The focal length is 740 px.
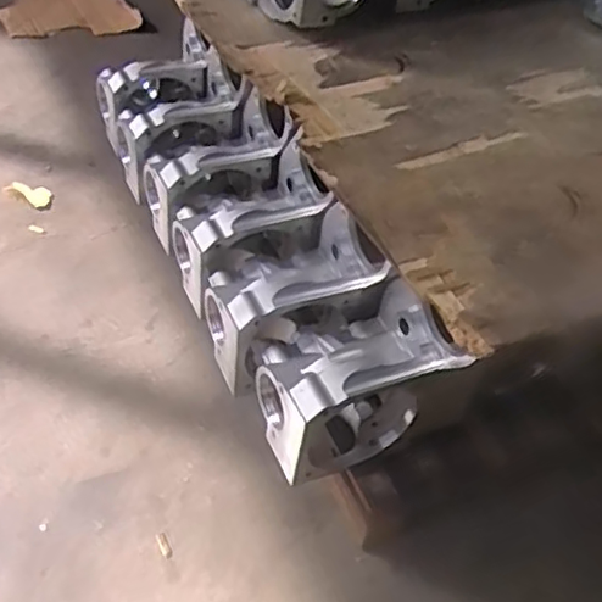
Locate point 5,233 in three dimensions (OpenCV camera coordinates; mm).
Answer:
(-604, -138, 1471)

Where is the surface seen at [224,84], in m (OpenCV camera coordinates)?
(-0.137, -0.390, 1.315)

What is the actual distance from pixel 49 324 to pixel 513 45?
3.044 feet

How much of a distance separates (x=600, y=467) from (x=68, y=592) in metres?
0.795

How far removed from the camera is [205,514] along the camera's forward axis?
108.9cm

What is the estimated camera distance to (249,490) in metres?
1.116

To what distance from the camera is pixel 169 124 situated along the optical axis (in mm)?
1297

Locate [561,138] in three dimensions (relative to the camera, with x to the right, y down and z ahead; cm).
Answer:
(35.7, -22.4, 103.4)

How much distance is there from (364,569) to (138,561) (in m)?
0.318

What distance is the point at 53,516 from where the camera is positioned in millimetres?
1064

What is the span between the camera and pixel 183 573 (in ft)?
3.380

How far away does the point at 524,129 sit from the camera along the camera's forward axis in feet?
3.431

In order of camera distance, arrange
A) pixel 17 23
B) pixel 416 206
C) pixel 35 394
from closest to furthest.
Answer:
pixel 416 206
pixel 35 394
pixel 17 23

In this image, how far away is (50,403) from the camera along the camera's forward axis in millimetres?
1200

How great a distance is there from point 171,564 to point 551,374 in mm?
624

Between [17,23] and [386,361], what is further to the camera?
[17,23]

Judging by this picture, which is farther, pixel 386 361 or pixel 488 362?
pixel 488 362

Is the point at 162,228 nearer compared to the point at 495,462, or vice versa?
the point at 495,462

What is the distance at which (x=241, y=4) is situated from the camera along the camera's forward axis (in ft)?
4.093

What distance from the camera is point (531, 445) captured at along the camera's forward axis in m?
1.135

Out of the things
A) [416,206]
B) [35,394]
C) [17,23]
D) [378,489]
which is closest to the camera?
[416,206]

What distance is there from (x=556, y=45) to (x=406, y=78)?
292 millimetres

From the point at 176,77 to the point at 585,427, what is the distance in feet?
3.175
